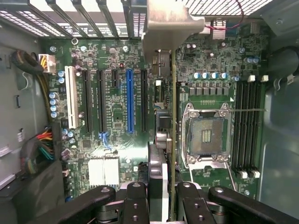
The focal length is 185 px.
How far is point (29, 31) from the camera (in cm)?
21.3
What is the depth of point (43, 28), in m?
0.207
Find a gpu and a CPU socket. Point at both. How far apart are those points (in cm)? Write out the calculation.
Gpu: at (173, 136), depth ≈ 12.4 cm
CPU socket: at (206, 136), depth ≈ 28.3 cm
Gap in the image plane ≈ 7.4 cm
Depth gap = 28.3 - 12.4 = 15.9 cm
Straight-line distance = sqrt(gap in the image plane^2 + depth gap^2) = sqrt(7.4^2 + 15.9^2) = 17.5 cm
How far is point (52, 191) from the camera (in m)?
0.227
